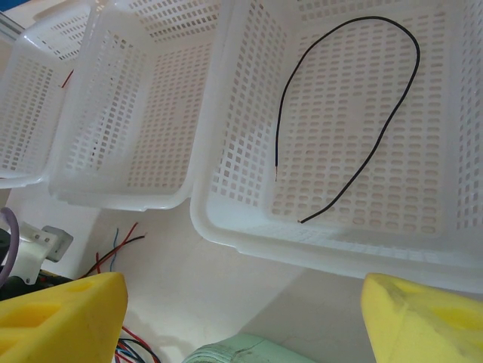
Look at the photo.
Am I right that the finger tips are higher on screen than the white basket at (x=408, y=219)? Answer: No.
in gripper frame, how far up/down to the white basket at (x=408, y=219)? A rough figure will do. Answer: Shift 9 centimetres down.
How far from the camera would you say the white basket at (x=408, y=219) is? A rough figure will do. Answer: 29 centimetres from the camera.
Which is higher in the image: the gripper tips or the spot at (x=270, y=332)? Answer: The gripper tips are higher in the image.
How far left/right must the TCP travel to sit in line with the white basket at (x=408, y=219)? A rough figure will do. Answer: Looks like 16 centimetres right.
